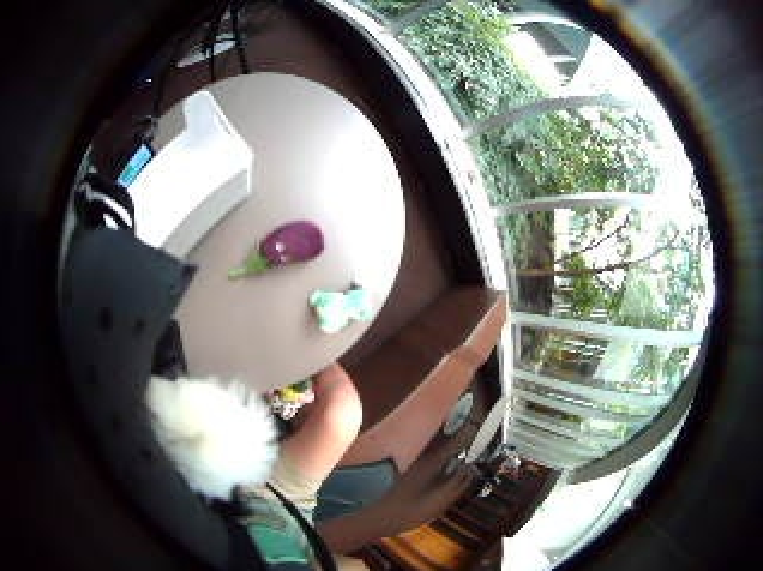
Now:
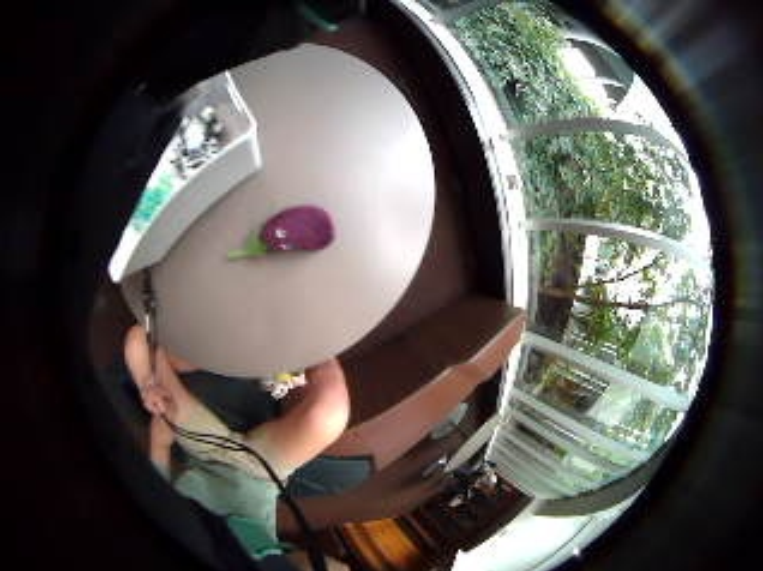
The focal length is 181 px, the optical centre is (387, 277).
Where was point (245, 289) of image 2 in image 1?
[248, 304]
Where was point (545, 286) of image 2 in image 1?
[523, 268]
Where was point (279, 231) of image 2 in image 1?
[278, 245]
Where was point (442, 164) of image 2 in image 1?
[405, 170]
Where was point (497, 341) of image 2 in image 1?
[487, 321]
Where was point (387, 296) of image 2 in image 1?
[376, 297]
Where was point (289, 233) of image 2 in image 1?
[287, 246]
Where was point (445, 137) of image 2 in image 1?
[403, 145]
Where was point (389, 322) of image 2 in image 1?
[381, 326]
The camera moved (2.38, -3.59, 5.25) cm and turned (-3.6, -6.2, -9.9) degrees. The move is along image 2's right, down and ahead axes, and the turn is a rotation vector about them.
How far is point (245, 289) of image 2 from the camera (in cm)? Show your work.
In image 1: (248, 304)
Lens distortion: too large to triangulate
Estimated depth ≈ 31.8 cm
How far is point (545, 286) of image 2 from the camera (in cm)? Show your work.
In image 1: (523, 268)
Lens distortion: too large to triangulate
Estimated depth ≈ 123.2 cm
